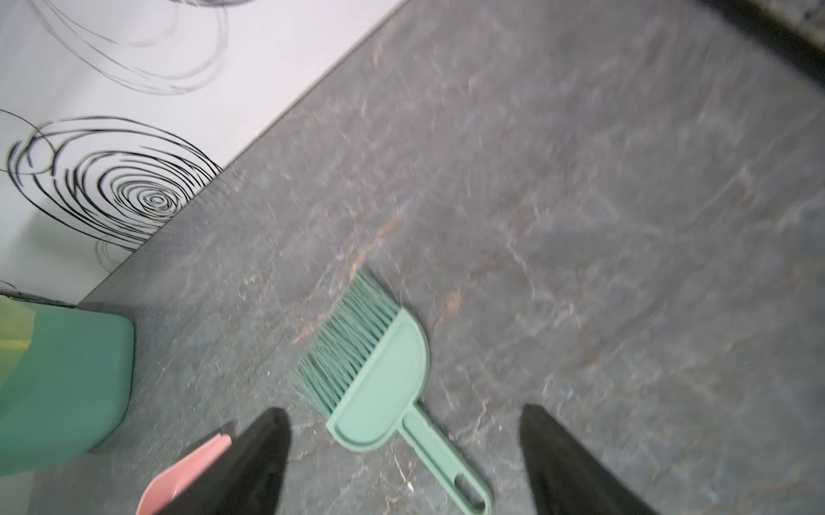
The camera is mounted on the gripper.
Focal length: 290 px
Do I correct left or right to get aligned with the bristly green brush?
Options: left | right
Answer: left
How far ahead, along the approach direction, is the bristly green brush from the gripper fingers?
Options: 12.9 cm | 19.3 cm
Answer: 12.9 cm
